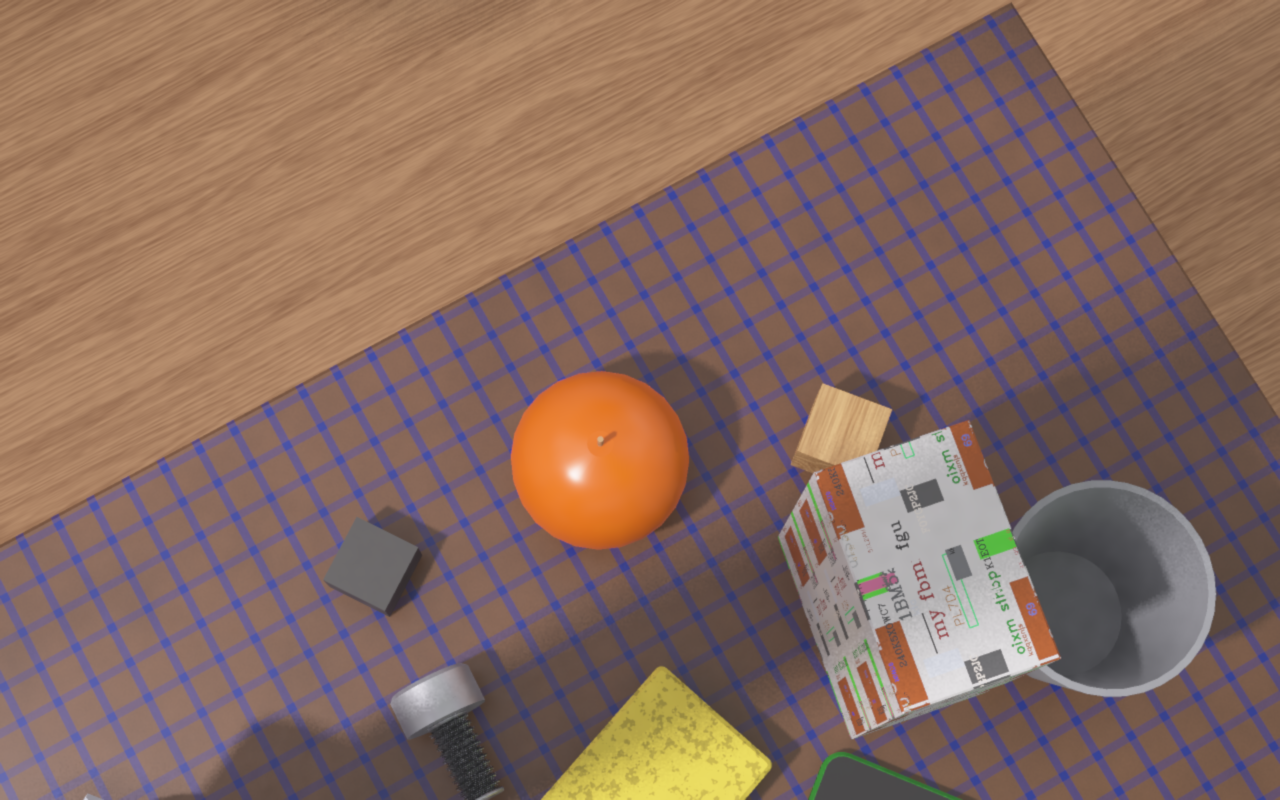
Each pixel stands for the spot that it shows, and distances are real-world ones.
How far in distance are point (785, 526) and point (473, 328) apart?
0.580 feet

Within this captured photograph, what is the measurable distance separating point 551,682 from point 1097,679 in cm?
24.2

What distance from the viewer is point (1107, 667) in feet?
3.058

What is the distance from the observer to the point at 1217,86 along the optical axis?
6.635 feet

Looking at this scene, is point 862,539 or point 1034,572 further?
point 1034,572

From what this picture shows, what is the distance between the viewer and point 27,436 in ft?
6.307

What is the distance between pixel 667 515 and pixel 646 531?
1.3 cm

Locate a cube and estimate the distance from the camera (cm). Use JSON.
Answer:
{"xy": [839, 430], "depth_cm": 94.1}

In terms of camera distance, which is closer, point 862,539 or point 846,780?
point 862,539

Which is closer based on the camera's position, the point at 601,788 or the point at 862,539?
the point at 862,539

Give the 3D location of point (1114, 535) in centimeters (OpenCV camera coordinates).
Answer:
(20.9, 6.0, 92.2)

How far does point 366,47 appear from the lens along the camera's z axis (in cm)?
201.2

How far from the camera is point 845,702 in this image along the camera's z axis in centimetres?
92.3

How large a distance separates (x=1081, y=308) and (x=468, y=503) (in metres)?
0.303

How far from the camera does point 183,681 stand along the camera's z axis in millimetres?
943

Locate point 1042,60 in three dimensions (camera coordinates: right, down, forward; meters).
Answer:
(0.196, -0.165, 1.017)

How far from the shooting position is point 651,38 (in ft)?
6.629

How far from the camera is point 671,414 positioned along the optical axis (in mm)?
920

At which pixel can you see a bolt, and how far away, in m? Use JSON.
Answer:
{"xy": [448, 726], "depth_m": 0.916}
